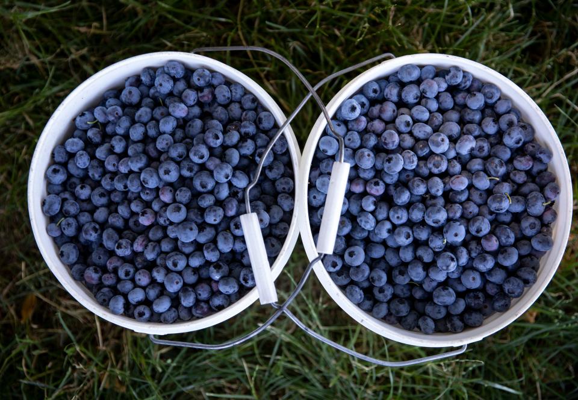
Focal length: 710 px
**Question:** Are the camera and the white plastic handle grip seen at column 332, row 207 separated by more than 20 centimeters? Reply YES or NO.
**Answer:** YES

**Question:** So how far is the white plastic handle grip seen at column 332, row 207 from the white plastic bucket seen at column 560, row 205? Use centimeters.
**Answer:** 19.8 centimeters

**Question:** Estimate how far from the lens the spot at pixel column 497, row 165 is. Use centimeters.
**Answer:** 59.4 centimeters

